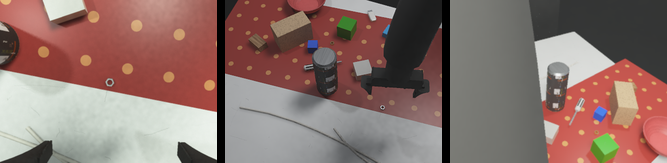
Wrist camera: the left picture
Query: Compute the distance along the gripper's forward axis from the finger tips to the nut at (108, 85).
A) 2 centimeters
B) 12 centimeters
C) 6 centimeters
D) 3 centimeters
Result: B
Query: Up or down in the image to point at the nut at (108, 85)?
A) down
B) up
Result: B
